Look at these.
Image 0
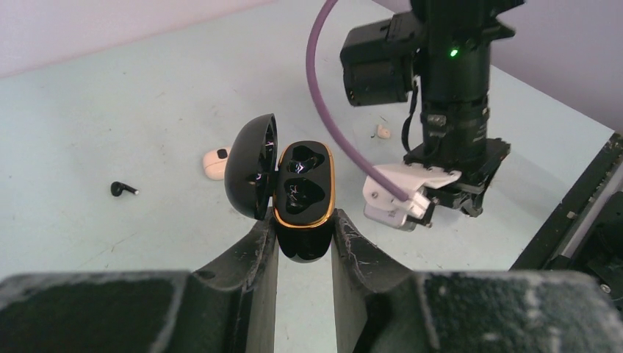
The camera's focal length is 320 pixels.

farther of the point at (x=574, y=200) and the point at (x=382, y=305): point at (x=574, y=200)
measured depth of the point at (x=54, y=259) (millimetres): 334
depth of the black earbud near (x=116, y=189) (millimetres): 385
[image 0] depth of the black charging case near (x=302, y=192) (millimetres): 119
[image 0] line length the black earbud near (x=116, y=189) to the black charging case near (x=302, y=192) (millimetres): 356
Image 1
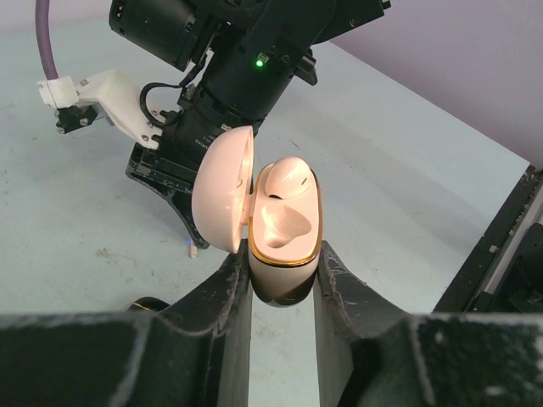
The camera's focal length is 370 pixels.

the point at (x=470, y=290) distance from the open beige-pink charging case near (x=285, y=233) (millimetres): 383
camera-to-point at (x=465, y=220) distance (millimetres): 474
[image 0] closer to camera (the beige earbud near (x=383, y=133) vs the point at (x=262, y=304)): point at (x=262, y=304)
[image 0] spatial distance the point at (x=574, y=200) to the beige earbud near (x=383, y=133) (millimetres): 291
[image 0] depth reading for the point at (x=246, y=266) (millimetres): 82
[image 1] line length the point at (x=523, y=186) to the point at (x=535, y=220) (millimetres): 85
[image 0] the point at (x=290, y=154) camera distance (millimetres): 130
